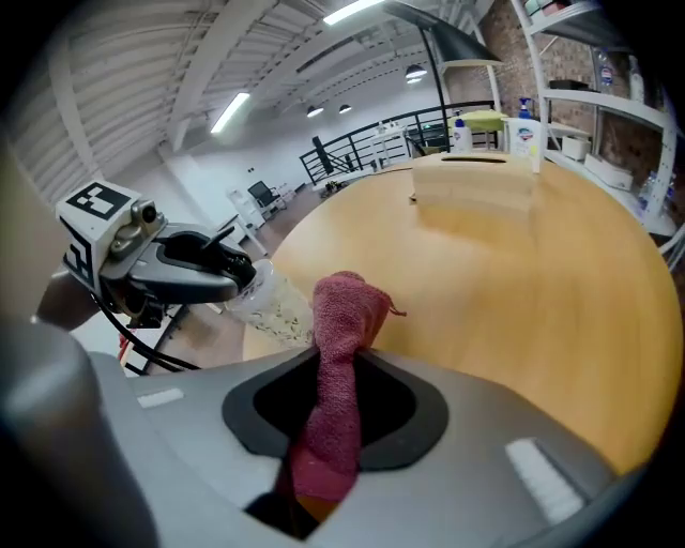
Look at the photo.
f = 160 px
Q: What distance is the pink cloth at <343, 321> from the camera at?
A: 0.10 m.
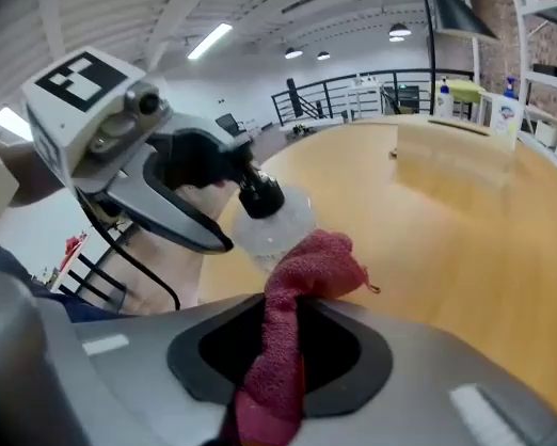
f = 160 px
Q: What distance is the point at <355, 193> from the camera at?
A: 0.27 m.
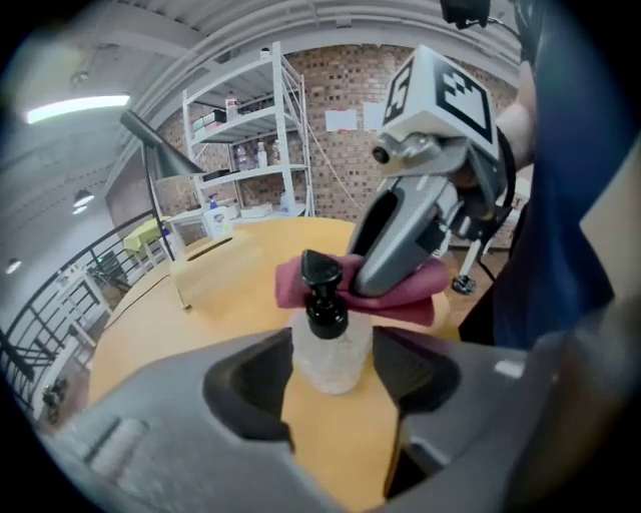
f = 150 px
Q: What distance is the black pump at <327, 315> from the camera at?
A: 0.08 m.
